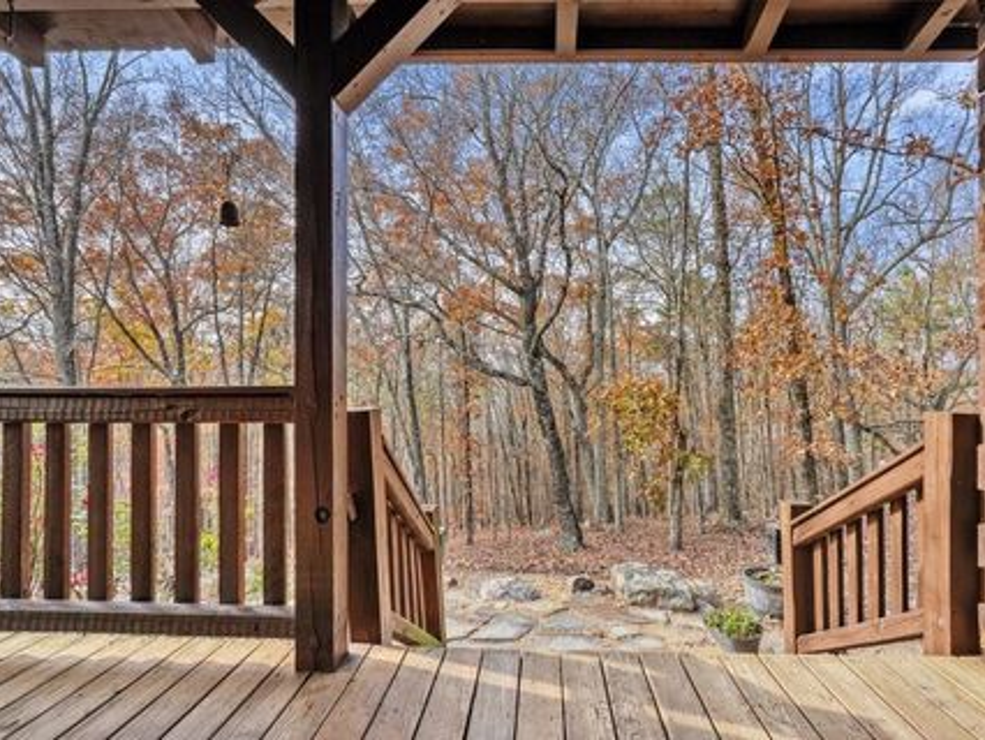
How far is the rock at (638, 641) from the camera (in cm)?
518.0
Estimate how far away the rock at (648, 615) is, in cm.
583.2
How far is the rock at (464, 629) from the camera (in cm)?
555.9
